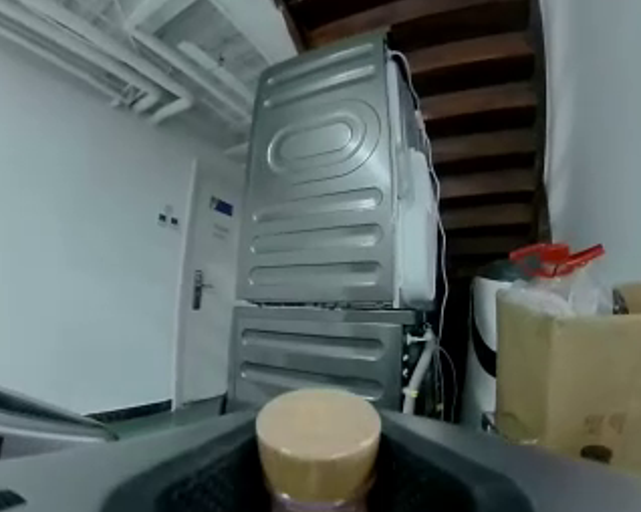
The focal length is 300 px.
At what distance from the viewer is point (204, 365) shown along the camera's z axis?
245.1 centimetres

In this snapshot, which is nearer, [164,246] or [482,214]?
[482,214]

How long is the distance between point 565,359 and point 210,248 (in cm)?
264.2

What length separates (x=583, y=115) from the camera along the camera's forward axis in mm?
1110

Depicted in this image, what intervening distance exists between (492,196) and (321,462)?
2171 mm

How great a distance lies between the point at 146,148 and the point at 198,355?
1.73 metres

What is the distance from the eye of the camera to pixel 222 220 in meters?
2.75

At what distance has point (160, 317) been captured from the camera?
2.12 metres

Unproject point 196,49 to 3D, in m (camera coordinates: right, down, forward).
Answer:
(-0.738, -1.232, 1.541)

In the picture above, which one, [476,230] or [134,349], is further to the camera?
[476,230]

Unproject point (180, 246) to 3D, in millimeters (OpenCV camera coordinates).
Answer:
(-1127, -73, 2326)

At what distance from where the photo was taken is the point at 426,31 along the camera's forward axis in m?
1.31

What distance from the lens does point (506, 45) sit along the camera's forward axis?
3.991 feet

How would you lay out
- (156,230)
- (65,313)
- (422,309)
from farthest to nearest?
(156,230)
(65,313)
(422,309)

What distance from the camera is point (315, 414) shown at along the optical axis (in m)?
0.08

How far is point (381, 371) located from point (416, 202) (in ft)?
1.47

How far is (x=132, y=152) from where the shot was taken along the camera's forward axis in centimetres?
195.8

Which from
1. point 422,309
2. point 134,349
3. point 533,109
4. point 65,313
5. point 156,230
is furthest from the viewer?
point 156,230

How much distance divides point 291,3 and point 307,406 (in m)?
1.86

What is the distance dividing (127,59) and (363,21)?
1.41 metres

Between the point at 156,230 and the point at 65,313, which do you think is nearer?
the point at 65,313

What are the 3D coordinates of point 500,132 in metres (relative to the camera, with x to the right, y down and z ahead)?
(1.084, -0.747, 1.605)

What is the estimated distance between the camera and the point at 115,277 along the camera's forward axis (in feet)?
6.03
